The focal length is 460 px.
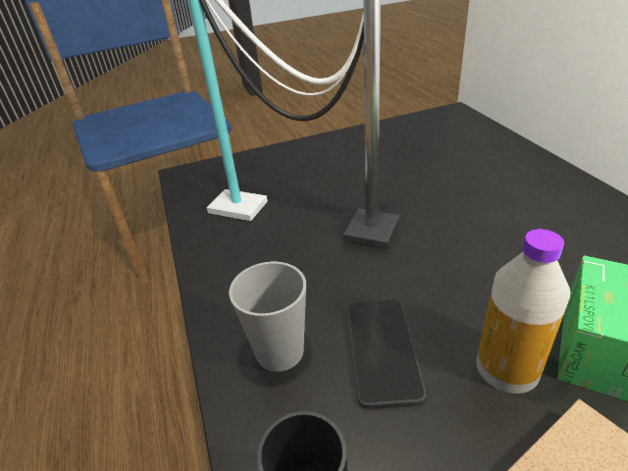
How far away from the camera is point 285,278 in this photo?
1.666 ft

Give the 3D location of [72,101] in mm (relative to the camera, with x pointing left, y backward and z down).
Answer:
(802, -1521, -444)

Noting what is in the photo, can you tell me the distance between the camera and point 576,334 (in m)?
0.435

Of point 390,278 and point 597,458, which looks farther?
point 390,278

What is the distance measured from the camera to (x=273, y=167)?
2.927 feet

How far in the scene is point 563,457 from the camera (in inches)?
15.10

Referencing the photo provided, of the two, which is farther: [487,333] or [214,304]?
[214,304]

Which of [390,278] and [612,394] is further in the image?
[390,278]

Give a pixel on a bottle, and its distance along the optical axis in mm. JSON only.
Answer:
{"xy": [524, 315], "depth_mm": 405}

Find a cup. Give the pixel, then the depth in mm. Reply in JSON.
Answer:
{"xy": [277, 328], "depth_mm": 458}

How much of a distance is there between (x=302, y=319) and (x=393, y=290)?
166 millimetres

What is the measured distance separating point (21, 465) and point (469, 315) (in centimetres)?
111.4

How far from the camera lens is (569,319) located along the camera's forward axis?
494 millimetres

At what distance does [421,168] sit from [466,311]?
1.173 ft

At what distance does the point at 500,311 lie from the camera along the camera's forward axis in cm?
42.3

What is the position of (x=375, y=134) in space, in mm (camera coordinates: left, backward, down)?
(-80, -599, -131)

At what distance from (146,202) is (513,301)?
5.987 feet

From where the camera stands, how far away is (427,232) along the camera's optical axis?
69.4 cm

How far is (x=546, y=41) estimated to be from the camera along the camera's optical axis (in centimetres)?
80.1
